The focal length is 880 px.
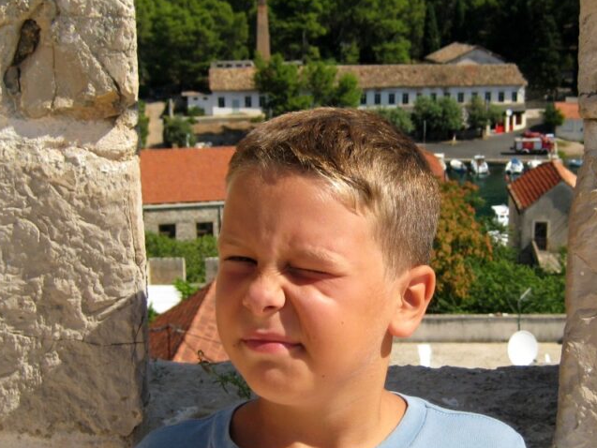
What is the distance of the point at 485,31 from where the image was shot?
56.6 metres

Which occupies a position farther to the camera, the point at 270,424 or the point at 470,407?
the point at 470,407

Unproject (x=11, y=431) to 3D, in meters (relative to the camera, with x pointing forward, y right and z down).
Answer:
(1.49, -0.48, 0.35)

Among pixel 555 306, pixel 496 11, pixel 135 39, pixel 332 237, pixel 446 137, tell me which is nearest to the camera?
pixel 332 237

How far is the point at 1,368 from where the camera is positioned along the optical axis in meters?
1.46

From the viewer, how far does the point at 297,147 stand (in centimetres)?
118

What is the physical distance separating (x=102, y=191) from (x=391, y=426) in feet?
1.89

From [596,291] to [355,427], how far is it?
16.5 inches

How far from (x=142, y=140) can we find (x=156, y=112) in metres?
7.70

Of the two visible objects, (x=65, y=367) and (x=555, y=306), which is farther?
(x=555, y=306)

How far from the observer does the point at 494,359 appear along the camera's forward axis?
458 inches

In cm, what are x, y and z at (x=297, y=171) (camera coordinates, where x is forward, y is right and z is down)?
(116, 0, -7)

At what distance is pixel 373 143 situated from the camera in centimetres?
121

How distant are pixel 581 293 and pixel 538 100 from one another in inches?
2036

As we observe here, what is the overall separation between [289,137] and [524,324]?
12246mm

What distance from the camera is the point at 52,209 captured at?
1.40 metres

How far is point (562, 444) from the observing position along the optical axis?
53.8 inches

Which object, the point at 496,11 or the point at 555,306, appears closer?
the point at 555,306

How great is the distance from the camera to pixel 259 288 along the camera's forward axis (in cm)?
115

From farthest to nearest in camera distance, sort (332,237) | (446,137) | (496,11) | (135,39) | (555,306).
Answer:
1. (496,11)
2. (446,137)
3. (555,306)
4. (135,39)
5. (332,237)

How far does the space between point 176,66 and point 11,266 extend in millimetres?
52740

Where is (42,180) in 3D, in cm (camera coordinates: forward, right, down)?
(140, -40, -7)

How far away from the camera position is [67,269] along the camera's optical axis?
1416 mm
